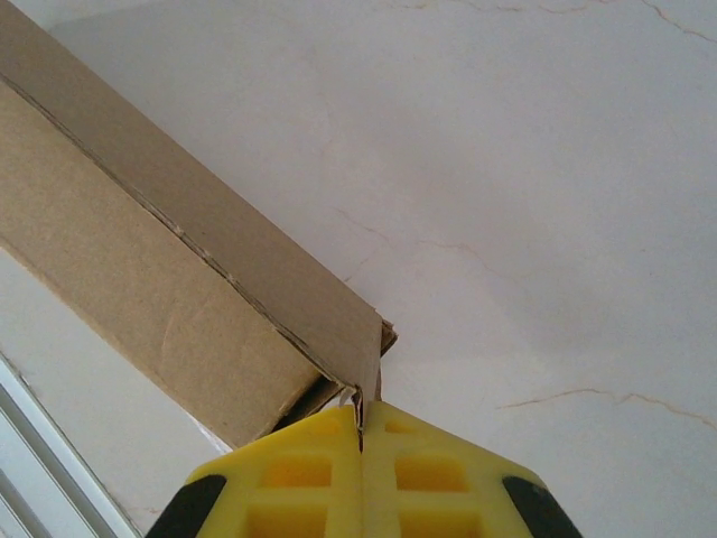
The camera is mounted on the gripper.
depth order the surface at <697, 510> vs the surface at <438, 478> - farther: The surface at <697, 510>
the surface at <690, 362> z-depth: 28 cm
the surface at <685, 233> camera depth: 28 cm
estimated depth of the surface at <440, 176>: 28 cm
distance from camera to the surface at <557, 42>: 29 cm
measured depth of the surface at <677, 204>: 28 cm
